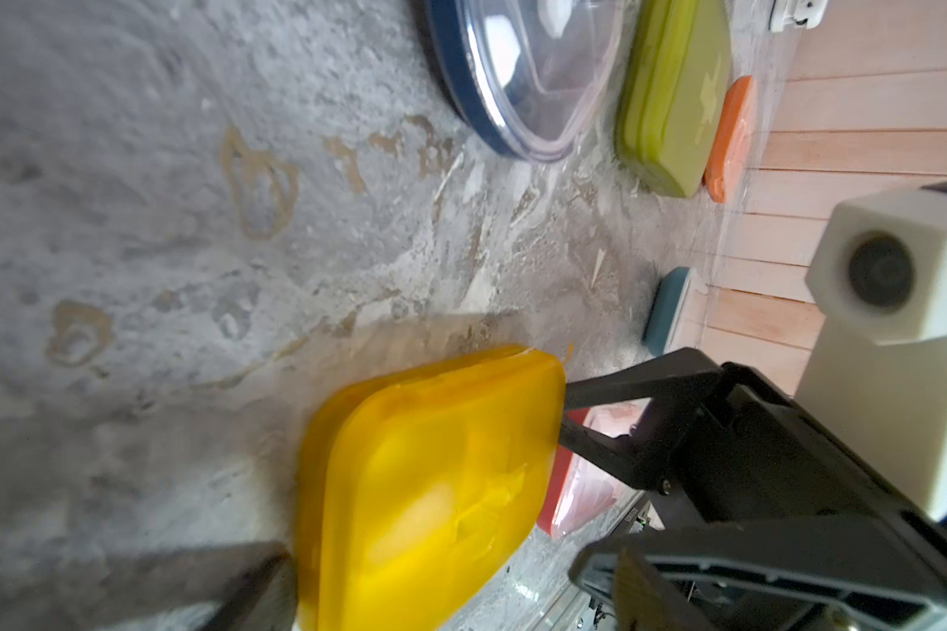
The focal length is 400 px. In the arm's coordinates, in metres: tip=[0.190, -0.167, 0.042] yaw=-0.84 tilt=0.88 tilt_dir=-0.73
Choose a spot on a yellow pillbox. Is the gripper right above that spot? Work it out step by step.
Yellow pillbox: at (431, 501)
Going straight down, the gripper lands at: (423, 546)
Error right in the picture ≈ 0.004 m
Error up in the picture ≈ 0.012 m
Picture right, in the arm's axes = (cos(yaw), sin(yaw)) = (cos(-0.84), sin(-0.84)) = (0.667, -0.745)
Picture up, in the arm's axes = (-sin(yaw), cos(yaw)) = (0.745, 0.667)
Move = error right × picture right + error up × picture up = 0.004 × (0.667, -0.745) + 0.012 × (0.745, 0.667) = (0.012, 0.005) m
New position = tip + move = (0.190, -0.167) + (0.012, 0.005) = (0.202, -0.162) m
Distance to move = √(0.012² + 0.005²) = 0.013 m
Lined up (within 0.02 m)? 0.013 < 0.02, so yes
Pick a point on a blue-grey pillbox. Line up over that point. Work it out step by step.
Blue-grey pillbox: at (671, 308)
Going straight down, the gripper lands at: (423, 546)
Error right in the picture ≈ 0.262 m
Error up in the picture ≈ -0.008 m (as if seen from straight overhead; perspective puts the point's pixel above the landing spot)
Picture right, in the arm's axes = (cos(yaw), sin(yaw)) = (cos(-0.84), sin(-0.84)) = (0.667, -0.745)
Picture up, in the arm's axes = (-sin(yaw), cos(yaw)) = (0.745, 0.667)
Move = error right × picture right + error up × picture up = 0.262 × (0.667, -0.745) + (-0.008) × (0.745, 0.667) = (0.169, -0.201) m
New position = tip + move = (0.190, -0.167) + (0.169, -0.201) = (0.359, -0.368) m
Distance to move = √(0.169² + (-0.201)²) = 0.263 m
Lined up already (within 0.02 m)? 0.263 ≥ 0.02, so no
